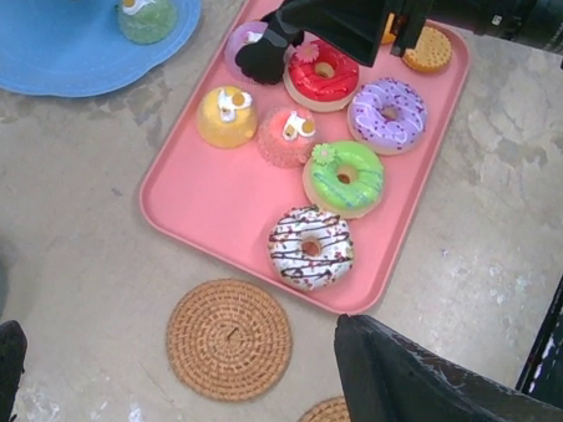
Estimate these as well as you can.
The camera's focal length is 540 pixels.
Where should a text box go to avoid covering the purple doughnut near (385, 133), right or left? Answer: left
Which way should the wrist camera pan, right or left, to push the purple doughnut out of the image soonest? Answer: left
